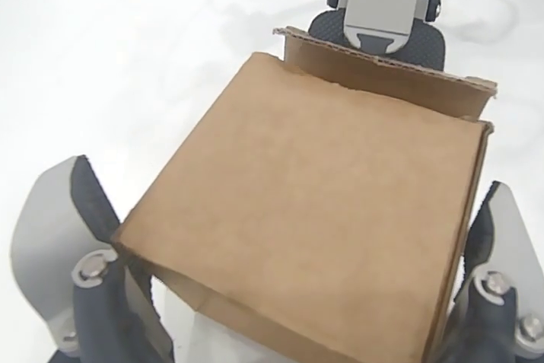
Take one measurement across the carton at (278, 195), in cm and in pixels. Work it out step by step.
Actual size: about 8.5 cm
Opposite edges: (165, 165), (462, 245)
Size in the image = sqrt((462 - 165)^2 + (245 - 165)^2) = 308 px
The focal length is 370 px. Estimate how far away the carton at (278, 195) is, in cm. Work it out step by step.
Depth = focal length * actual size / size in the image = 370 * 8.5 / 308 = 10.2 cm
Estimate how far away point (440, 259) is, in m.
0.093
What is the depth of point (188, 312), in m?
0.158
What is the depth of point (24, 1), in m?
0.291
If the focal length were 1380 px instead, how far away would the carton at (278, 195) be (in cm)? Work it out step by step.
Depth = focal length * actual size / size in the image = 1380 * 8.5 / 308 = 38.1 cm
